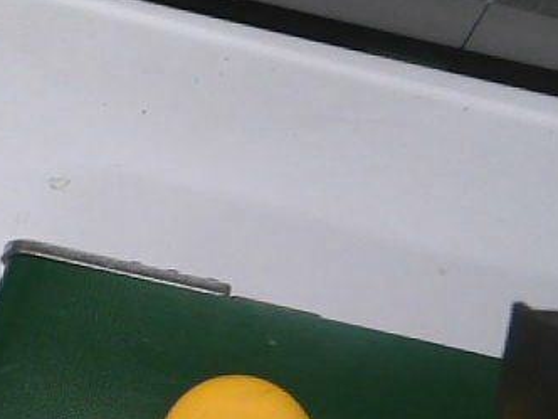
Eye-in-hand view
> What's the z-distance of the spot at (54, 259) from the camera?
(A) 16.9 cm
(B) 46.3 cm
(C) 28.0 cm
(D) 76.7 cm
(C) 28.0 cm
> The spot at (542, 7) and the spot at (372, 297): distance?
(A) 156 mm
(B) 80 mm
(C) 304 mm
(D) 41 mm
(A) 156 mm
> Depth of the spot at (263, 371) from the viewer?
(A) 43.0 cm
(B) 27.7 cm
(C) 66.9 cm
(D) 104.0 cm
(B) 27.7 cm
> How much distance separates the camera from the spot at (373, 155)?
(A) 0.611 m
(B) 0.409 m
(B) 0.409 m
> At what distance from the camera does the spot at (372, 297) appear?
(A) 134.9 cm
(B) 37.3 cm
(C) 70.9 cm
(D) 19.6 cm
(B) 37.3 cm
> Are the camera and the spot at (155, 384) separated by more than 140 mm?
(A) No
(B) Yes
(B) Yes
